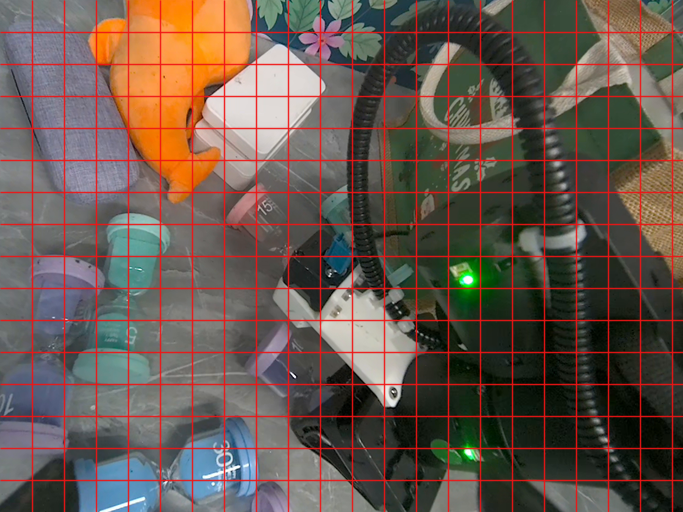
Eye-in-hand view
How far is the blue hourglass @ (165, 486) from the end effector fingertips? 18 cm.
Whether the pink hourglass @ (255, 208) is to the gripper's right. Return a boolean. False
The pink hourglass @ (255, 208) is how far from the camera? 35 cm.
